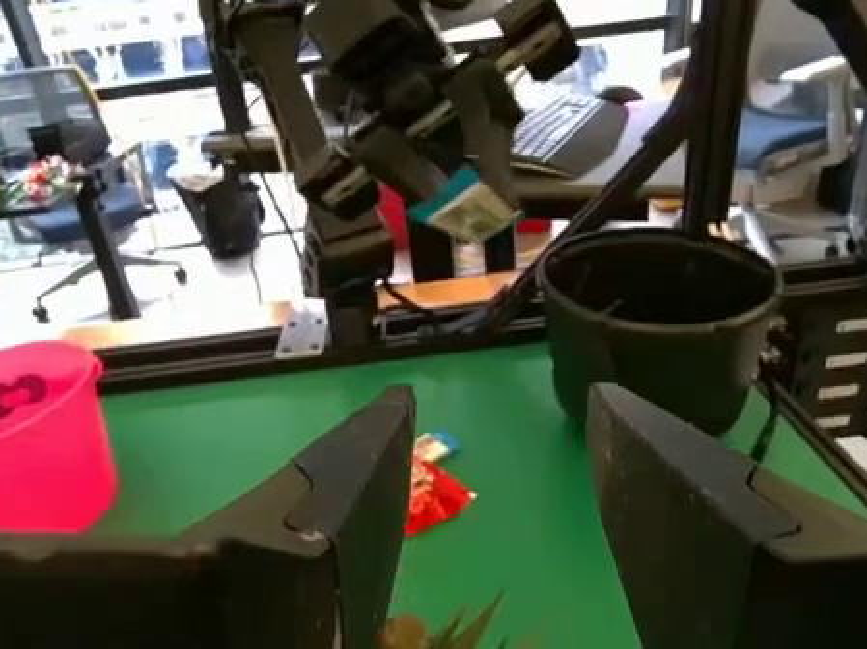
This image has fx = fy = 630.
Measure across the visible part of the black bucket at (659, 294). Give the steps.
Physical size ≈ 14.5 cm
Edge pixels: (549, 321), (764, 337)
Size in pixels = √((764 − 549)² + (337 − 321)²) = 216 px
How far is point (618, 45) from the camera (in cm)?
339.4
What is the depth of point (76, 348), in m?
0.51
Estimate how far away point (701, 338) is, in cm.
40.2
